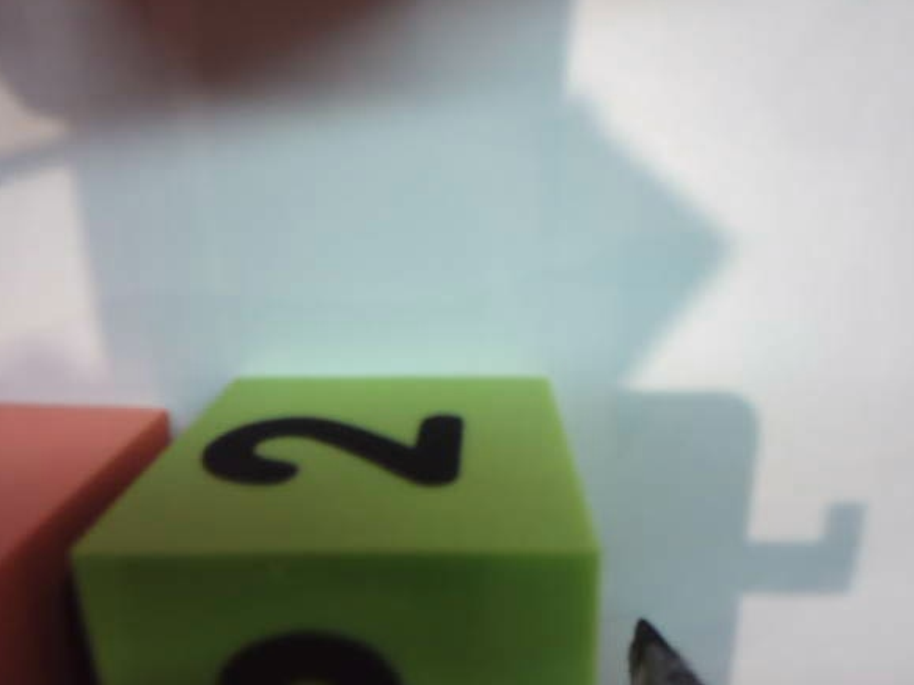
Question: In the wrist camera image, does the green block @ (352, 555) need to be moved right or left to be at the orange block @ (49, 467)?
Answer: left

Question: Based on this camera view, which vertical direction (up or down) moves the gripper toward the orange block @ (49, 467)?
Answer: up

